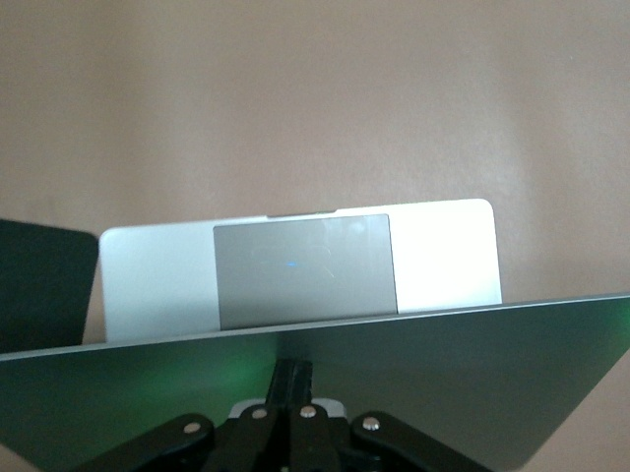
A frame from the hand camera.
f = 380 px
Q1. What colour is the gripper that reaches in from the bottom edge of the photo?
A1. The gripper is black, with some silver screws.

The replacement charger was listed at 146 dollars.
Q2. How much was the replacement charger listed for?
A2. It was listed for 146 dollars.

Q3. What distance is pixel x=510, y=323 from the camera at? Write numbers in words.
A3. seventeen centimetres

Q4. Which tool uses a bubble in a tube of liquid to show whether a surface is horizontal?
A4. A spirit level uses a bubble to show whether a surface is horizontal.

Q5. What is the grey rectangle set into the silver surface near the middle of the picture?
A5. It is the trackpad of a laptop.

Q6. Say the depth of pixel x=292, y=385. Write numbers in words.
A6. fourteen centimetres

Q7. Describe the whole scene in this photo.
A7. A silver laptop sits on a plain brownish surface, with its trackpad visible beyond a large dark panel that looks like its lid. A dark flat object with a rounded corner lies at the left edge. A black gripper with silver screws reaches in from the bottom, in front of the panel.

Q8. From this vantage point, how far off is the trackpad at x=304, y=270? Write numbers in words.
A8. twenty-nine centimetres

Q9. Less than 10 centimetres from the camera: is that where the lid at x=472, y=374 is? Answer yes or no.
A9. no

